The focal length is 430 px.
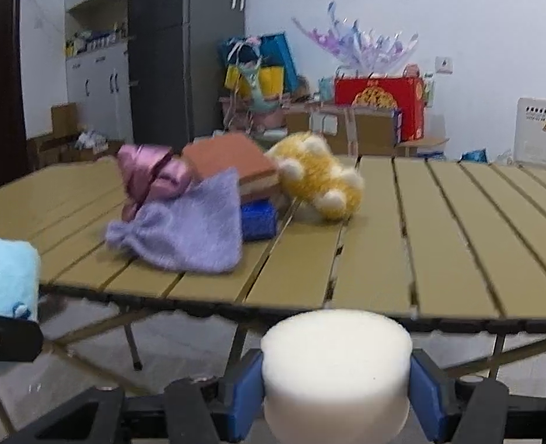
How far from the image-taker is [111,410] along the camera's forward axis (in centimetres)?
8.0

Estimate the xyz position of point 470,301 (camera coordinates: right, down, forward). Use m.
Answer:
(0.135, 0.054, 0.274)

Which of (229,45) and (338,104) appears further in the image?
(229,45)

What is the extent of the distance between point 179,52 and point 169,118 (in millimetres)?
388

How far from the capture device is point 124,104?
3.011 meters

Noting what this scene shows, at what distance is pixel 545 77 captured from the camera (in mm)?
1705

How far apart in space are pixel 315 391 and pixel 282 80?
233.7cm

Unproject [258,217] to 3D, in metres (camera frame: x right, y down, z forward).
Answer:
(-0.013, -0.004, 0.390)

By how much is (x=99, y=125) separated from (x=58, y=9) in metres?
1.210

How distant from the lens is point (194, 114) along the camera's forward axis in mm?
2352

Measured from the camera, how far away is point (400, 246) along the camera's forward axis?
0.371 m

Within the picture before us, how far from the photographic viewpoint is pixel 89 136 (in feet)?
10.421

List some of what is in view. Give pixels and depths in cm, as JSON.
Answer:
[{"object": "white foam disc", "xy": [334, 385], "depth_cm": 11.4}]

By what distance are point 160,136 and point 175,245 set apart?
2291 millimetres

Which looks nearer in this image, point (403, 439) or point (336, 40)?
point (403, 439)

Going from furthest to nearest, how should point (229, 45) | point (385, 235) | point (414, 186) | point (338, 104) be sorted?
point (229, 45)
point (338, 104)
point (414, 186)
point (385, 235)

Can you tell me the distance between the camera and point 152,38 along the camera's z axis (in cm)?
232.9

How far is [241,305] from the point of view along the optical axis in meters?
0.294
